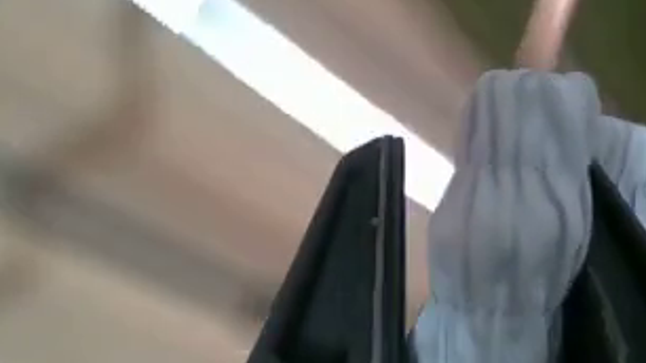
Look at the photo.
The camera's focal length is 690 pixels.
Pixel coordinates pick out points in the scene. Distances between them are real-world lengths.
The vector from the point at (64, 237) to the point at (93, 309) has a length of 7 centimeters.
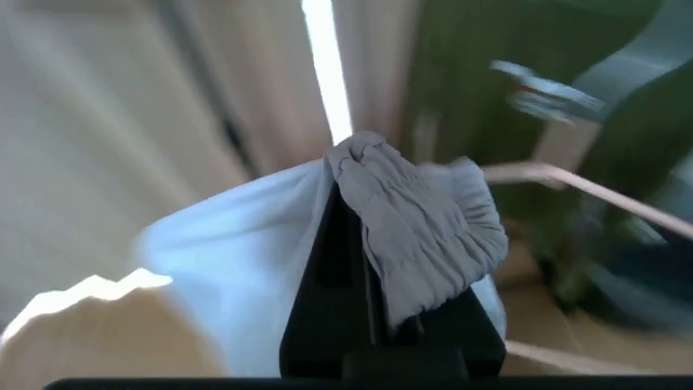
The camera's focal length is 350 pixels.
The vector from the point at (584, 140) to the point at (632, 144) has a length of 7 centimeters.
